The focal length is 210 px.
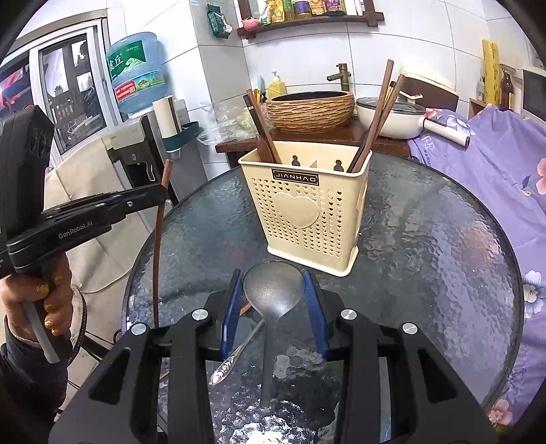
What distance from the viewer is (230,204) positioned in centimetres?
46.9

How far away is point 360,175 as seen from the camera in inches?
6.77

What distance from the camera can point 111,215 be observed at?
0.362 ft

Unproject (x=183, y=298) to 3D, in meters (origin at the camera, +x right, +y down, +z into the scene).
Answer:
(-0.136, 0.119, 0.285)

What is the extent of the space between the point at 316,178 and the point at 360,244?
17.1 centimetres

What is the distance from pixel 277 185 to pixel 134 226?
1.128 metres

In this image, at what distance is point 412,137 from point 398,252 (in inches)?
22.25

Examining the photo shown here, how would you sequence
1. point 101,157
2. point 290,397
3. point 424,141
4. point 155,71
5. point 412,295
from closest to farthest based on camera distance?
point 290,397 → point 412,295 → point 424,141 → point 155,71 → point 101,157

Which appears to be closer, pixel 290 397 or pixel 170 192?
pixel 290 397

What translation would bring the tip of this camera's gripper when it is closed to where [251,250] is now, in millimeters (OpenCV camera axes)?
(-36, 12, 215)

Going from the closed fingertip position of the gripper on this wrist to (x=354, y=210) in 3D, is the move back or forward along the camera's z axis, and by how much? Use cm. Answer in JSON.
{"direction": "forward", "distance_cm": 7.1}

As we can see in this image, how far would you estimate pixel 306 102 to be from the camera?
659 mm

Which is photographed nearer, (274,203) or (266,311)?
(266,311)

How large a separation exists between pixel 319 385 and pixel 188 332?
18.3 centimetres

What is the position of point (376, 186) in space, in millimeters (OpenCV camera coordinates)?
(233, -76, 428)

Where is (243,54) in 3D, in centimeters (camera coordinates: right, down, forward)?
(-17.0, -96.1, 93.1)

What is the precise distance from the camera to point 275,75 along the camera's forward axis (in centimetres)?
94.5

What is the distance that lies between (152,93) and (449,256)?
1.121 metres

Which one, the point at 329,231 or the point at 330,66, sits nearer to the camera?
the point at 329,231

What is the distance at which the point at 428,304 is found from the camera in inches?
7.97

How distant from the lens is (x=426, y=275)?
236 mm

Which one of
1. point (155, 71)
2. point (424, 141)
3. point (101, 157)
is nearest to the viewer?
point (424, 141)

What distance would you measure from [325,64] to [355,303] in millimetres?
1123

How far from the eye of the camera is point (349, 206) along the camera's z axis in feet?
0.642

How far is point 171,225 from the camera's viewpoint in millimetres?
445

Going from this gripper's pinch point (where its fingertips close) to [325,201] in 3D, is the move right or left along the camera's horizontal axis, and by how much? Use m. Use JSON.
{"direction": "right", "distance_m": 0.052}

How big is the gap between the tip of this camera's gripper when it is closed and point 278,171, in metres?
0.123
